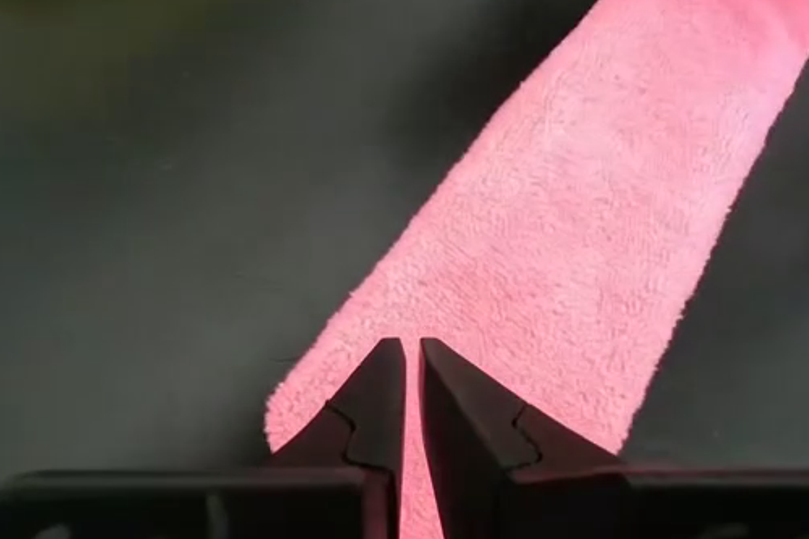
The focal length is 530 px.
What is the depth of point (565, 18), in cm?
23.3
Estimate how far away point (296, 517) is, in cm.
3.6
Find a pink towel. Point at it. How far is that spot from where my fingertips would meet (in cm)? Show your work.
Where the fingertips would meet: at (413, 365), depth ≈ 11.0 cm
Pink towel: at (539, 269), depth ≈ 18.3 cm
Ahead = object depth − fingertip depth = 18.3 − 11.0 = 7.3 cm
Right of the fingertips ≈ 5.1 cm
Down from the fingertips ≈ -2.1 cm
Total distance = √(ahead² + right² + down²) = √(7.3² + 5.1² + (-2.1)²) = 9.1 cm
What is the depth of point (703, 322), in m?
0.202
